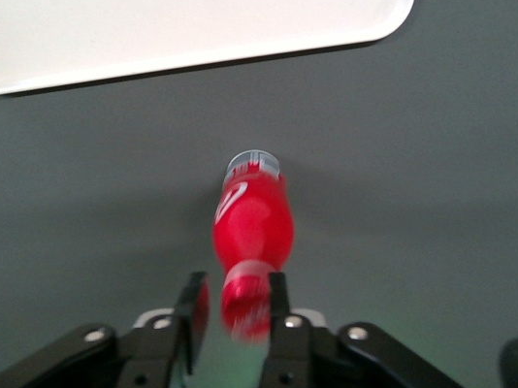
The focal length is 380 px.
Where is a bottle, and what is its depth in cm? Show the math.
Pixel: (252, 228)
Edges: (213, 237), (289, 253)
Size in pixels = sqrt((289 - 213)**2 + (253 - 237)**2) = 78 px
Real size ~ 4.5 cm
Depth = focal length * real size / size in pixels = 380 * 4.5 / 78 = 21.9 cm
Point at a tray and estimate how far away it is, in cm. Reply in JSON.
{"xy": [51, 9], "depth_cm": 29.3}
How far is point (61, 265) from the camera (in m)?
0.36
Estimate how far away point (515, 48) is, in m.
0.31
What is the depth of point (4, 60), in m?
0.30
